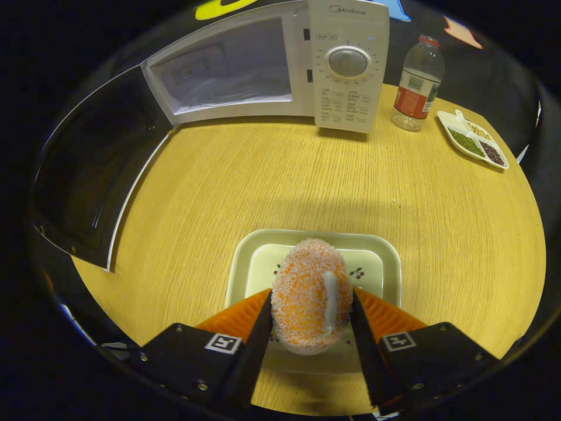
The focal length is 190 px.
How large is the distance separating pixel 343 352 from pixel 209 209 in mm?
227

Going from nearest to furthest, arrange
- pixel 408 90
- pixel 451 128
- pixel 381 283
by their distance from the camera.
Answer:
pixel 381 283, pixel 408 90, pixel 451 128

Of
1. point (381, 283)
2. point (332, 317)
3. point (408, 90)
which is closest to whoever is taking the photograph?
point (332, 317)

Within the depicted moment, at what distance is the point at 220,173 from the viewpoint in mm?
245

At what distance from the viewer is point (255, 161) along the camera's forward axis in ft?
0.798

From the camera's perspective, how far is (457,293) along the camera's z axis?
0.108 meters

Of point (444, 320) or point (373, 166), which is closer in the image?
point (444, 320)

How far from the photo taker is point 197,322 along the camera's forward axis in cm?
15.3

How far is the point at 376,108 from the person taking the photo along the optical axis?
0.572ft

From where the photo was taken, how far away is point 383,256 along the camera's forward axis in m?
0.149

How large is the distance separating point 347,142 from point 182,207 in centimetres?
24.9

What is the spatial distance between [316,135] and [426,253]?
228 millimetres

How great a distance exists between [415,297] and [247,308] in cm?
15.1

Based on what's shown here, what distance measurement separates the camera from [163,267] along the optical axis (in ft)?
0.632

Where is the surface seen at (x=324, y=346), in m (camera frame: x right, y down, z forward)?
(0.025, 0.103, 0.091)

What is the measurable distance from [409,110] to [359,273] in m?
0.276

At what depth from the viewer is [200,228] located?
20.8 centimetres

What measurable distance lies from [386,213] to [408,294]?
98 mm

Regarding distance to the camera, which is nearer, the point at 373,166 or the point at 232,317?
the point at 232,317

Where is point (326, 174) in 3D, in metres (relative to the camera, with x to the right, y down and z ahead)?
(0.054, -0.049, 0.211)

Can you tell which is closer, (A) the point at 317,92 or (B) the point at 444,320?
(B) the point at 444,320

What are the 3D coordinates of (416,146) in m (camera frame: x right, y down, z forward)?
(0.198, -0.113, 0.208)

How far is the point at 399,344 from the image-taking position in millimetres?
49
